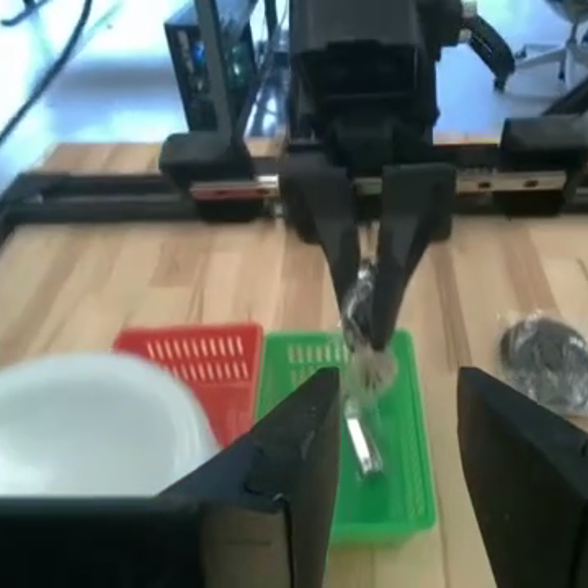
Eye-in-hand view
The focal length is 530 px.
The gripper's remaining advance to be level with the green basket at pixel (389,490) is 204 mm.
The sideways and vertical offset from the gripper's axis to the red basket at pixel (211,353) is 126 mm left and 127 mm down.
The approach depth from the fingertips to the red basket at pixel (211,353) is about 279 mm.
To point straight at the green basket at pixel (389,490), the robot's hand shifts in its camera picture down.
